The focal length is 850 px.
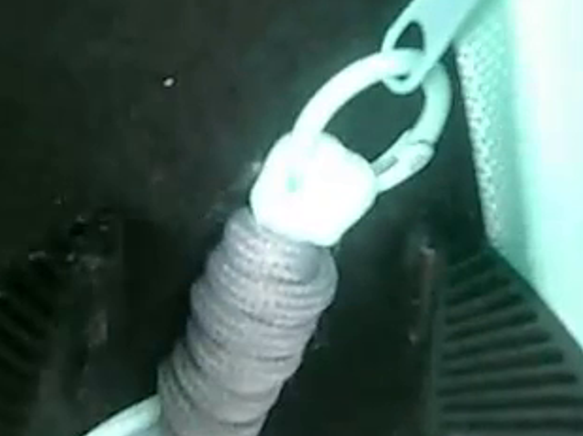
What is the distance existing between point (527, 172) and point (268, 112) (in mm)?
36

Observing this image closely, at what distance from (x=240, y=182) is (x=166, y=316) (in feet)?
0.091

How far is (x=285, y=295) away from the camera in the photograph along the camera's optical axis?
0.418ft

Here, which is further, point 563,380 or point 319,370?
point 319,370

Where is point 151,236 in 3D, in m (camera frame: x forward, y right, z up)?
(0.133, -0.022, -0.003)

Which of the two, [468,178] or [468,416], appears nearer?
[468,416]

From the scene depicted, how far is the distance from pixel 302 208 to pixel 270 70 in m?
0.021

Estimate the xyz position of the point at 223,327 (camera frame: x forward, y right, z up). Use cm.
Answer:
(13.0, -1.0, -1.6)

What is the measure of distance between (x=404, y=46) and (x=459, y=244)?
0.029 metres

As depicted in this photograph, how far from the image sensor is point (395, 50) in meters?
0.119

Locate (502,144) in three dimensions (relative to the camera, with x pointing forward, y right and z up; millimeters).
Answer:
(123, 29, 10)

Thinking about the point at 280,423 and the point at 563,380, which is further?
the point at 280,423

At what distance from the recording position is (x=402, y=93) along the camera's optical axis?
12.6cm

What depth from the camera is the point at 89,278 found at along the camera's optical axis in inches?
4.53

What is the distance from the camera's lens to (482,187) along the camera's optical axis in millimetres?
132

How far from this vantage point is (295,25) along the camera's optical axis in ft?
0.385

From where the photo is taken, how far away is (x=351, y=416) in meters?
0.158

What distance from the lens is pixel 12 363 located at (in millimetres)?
97

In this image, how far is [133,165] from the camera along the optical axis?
0.127 m

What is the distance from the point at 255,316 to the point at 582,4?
61mm

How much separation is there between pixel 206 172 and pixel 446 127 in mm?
36
